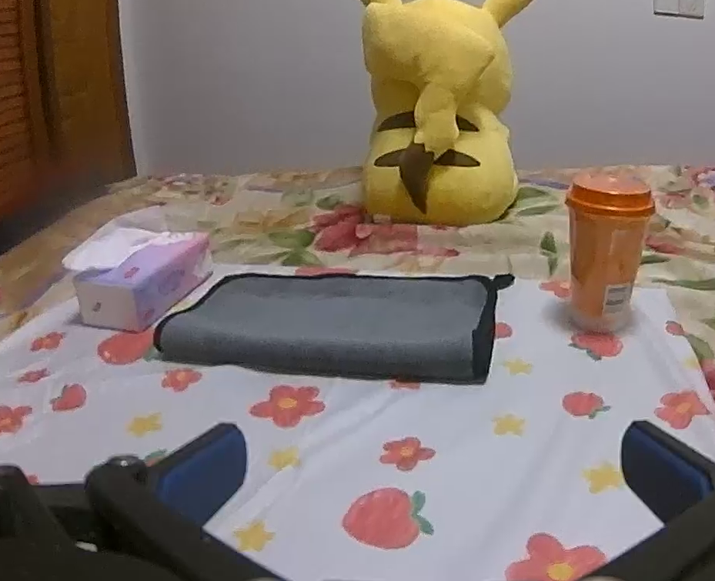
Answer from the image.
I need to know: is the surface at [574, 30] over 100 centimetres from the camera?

Yep.

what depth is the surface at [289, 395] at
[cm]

44.3 centimetres.

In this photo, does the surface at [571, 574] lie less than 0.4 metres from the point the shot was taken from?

Yep.

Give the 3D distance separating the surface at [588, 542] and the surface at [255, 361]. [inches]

About 12.1 inches apart.

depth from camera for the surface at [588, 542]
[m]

0.274 metres from the camera.

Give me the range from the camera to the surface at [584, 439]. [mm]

About 357 millimetres.

